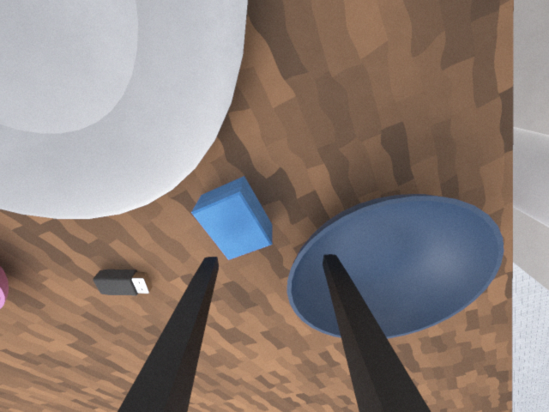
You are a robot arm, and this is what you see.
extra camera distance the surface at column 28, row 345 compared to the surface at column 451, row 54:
141 mm
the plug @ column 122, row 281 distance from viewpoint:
183 mm
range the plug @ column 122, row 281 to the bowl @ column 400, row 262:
231 mm
